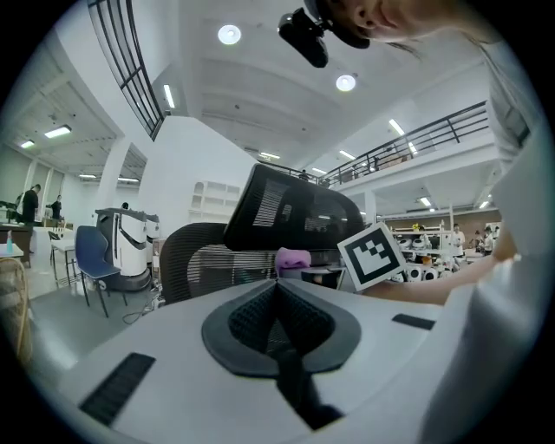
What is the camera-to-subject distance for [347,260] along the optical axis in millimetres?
146

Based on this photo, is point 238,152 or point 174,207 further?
point 238,152

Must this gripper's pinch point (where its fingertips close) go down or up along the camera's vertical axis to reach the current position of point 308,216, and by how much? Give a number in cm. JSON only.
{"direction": "up", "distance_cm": 5.8}

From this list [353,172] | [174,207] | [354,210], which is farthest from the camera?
[353,172]

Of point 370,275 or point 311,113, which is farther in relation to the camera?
point 311,113

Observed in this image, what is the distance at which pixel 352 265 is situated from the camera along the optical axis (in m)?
0.140

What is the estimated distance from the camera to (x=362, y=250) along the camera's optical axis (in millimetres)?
139

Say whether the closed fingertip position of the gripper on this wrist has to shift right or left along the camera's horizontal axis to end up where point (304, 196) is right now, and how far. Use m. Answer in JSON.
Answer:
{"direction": "right", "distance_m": 0.054}

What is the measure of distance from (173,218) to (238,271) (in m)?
2.630

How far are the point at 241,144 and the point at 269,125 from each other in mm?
2062

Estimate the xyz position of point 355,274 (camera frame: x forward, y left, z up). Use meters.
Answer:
(0.135, -0.095, -0.067)

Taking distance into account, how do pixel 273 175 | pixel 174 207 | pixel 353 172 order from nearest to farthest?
pixel 273 175
pixel 174 207
pixel 353 172

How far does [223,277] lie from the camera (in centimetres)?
19.6

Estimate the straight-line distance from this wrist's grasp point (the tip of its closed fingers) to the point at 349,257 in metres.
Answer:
0.089

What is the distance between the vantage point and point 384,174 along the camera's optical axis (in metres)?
2.674

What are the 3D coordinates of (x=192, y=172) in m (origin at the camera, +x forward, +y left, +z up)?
(2.281, 1.703, 0.933)

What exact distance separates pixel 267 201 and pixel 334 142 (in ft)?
21.984

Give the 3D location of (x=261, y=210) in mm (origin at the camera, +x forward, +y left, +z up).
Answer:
(221, 26, 14)

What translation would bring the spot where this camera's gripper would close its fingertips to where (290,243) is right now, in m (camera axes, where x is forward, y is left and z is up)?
(0.155, -0.021, 0.002)

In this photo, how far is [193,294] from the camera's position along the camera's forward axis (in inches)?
6.47

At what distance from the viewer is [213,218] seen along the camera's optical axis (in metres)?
2.358

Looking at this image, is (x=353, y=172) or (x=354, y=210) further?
(x=353, y=172)

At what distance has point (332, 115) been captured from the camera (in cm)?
414.2

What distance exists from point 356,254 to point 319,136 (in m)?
6.651

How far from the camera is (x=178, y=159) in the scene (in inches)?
86.29

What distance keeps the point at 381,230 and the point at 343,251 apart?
0.054 m

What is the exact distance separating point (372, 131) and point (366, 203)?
3477mm
